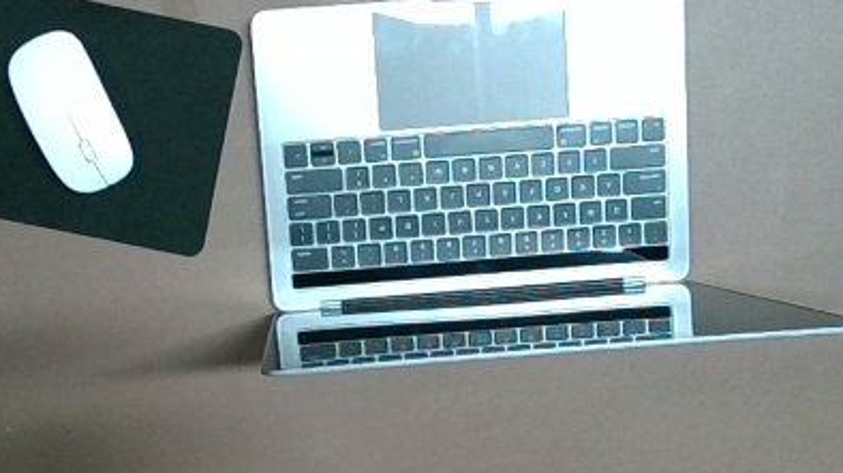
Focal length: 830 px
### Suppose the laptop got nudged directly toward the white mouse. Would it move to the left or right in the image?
left

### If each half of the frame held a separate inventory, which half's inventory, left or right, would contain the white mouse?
left

